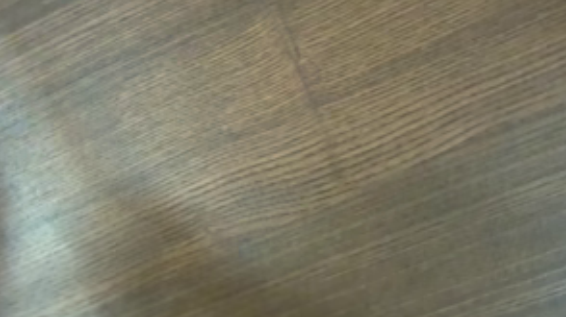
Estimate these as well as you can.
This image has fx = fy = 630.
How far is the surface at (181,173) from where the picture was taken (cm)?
32.4
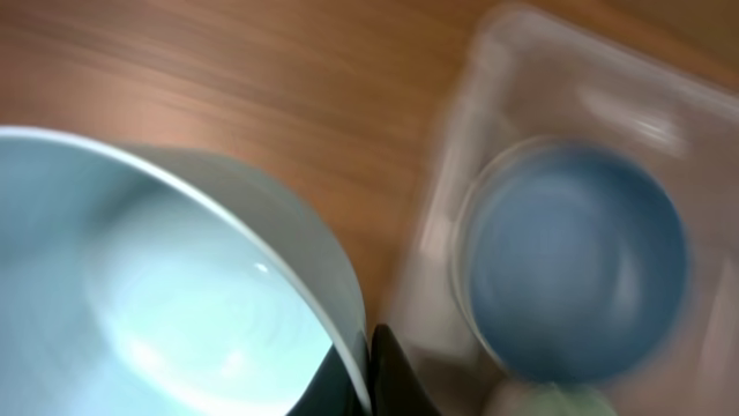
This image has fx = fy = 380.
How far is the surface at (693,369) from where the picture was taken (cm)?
39.5
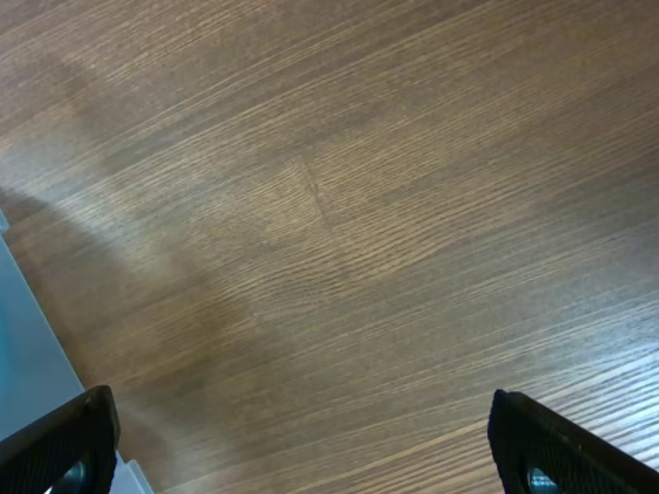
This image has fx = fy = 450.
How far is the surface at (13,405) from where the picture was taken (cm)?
27.3
